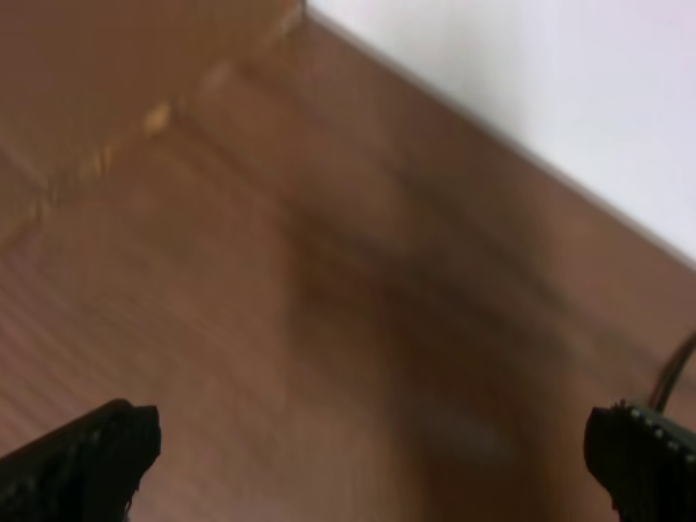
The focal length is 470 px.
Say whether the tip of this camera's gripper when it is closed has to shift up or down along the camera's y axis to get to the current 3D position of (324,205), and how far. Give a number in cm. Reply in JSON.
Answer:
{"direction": "up", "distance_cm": 6.9}

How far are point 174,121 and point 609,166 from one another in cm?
28.2

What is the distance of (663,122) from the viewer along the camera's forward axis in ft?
0.82

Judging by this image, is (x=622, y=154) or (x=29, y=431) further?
(x=622, y=154)

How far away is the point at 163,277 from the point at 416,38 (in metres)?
0.23

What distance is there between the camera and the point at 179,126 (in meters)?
0.31

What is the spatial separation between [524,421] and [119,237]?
253 millimetres

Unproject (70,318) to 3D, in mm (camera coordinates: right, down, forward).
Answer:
(-148, 31, 259)

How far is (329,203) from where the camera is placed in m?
0.30

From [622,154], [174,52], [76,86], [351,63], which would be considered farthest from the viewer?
[351,63]

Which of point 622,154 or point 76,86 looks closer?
point 622,154

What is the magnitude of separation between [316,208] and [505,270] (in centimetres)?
12.5

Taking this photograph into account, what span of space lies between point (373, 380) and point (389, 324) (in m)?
0.03

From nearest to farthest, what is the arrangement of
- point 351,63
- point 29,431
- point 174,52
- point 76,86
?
point 29,431
point 76,86
point 174,52
point 351,63

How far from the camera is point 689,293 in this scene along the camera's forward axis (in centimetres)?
29.7

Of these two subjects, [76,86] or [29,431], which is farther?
[76,86]

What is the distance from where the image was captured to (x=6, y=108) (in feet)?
0.95

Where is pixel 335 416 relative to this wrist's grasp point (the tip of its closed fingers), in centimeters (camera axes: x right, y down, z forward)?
(-1.1, 4.9, 15.5)

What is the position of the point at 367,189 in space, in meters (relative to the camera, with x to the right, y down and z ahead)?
(0.013, -0.047, 0.306)

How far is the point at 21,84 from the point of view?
0.965 ft

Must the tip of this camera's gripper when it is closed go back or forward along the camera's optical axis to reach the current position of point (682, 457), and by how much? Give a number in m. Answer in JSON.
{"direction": "back", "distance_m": 0.023}

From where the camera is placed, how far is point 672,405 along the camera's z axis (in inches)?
10.53

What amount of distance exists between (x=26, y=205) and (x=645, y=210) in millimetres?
377

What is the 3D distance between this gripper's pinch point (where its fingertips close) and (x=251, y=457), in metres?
0.17

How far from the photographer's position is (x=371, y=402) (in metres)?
0.26

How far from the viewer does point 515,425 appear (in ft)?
0.84

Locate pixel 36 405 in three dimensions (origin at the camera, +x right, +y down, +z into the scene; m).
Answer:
(-0.154, 0.072, 0.241)
